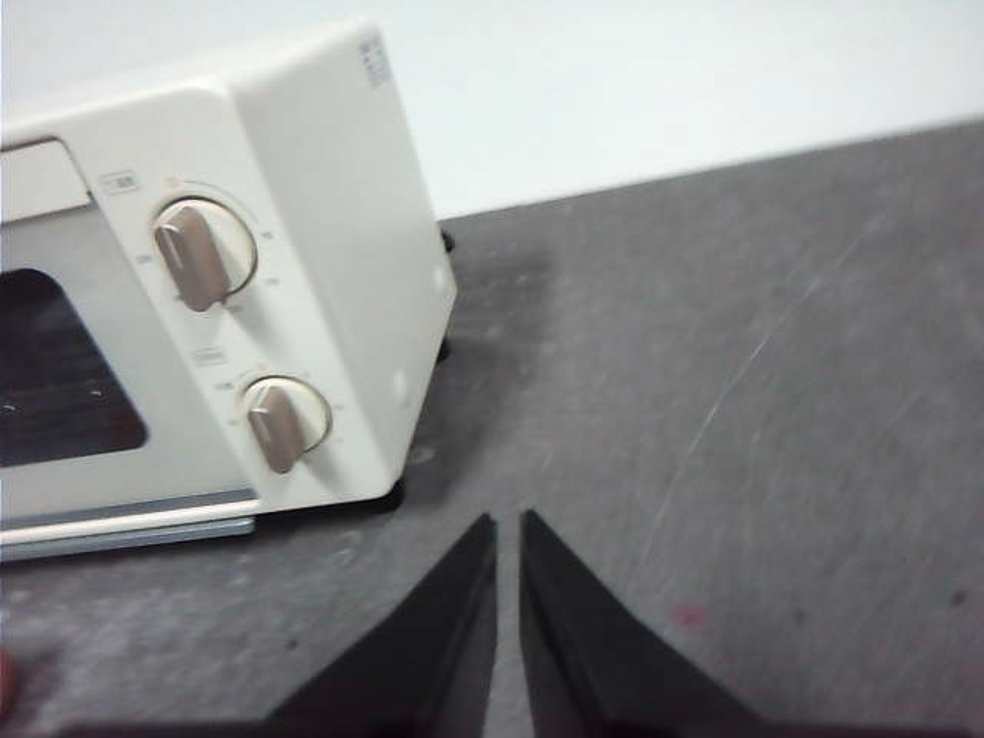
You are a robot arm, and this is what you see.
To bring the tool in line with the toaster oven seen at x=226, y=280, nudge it left.
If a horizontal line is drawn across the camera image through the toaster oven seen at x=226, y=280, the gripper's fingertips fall below it.
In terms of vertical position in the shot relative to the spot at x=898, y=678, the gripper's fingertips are further up.
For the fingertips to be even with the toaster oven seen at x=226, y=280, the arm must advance 142 mm.
